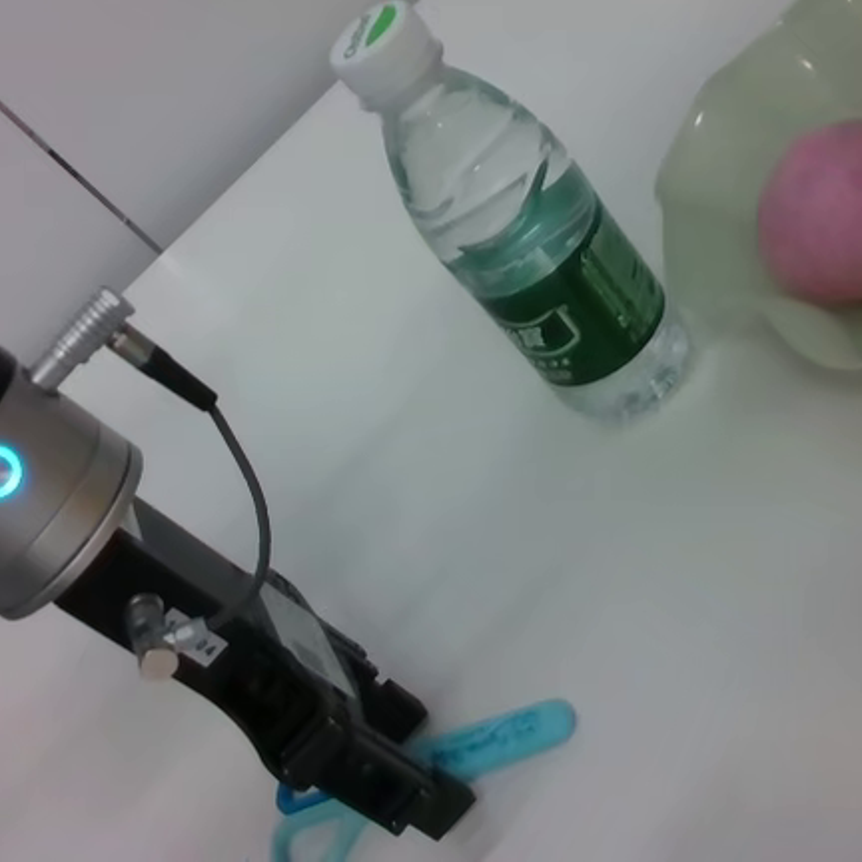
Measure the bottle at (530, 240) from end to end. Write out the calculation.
Real size ≈ 17.8 cm
Endpoints: (358, 19), (658, 404)
Size in the image = √((658 − 358)² + (404 − 19)²) = 488 px
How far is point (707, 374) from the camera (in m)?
0.46
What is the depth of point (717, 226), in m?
0.44
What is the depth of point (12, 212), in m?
0.80
